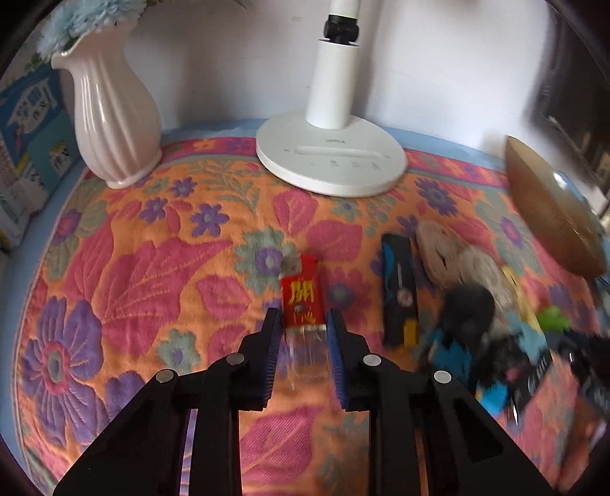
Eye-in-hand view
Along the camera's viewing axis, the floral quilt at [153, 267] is 0.14 m out.
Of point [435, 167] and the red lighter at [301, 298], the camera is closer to the red lighter at [301, 298].
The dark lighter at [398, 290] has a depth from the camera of 0.13 m.
